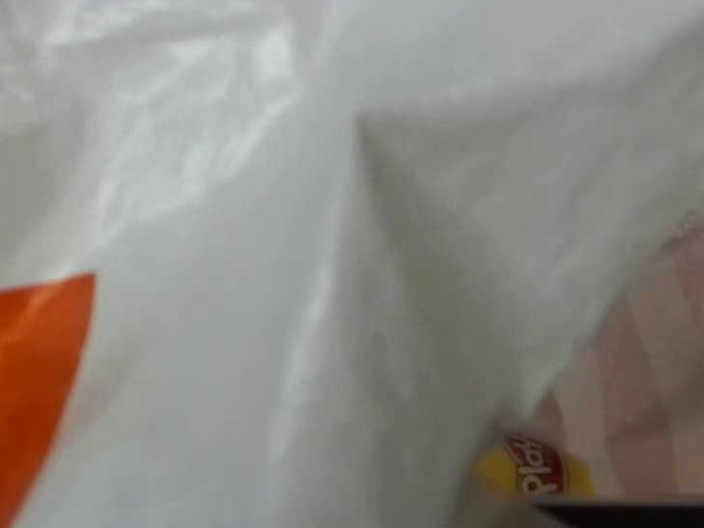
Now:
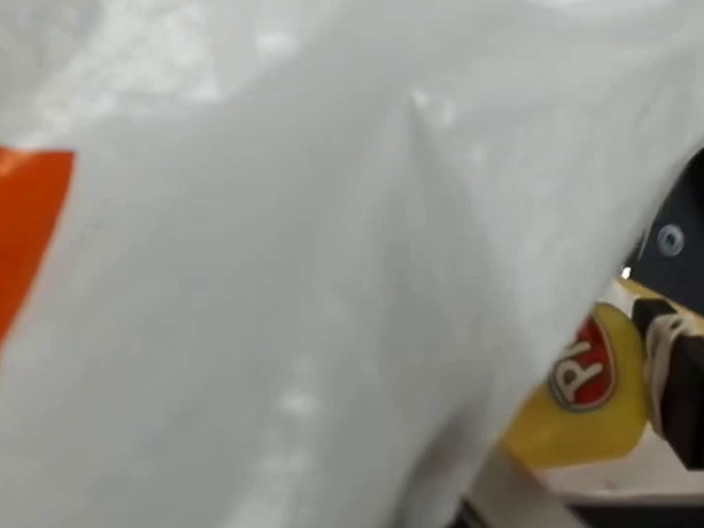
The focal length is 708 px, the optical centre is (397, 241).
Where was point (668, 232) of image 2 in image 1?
out of view
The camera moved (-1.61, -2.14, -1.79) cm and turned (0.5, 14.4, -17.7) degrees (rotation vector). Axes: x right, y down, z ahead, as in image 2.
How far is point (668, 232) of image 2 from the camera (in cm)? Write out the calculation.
Same point in image 1: out of view, so can't triangulate
Depth by eye ≈ 43.6 cm
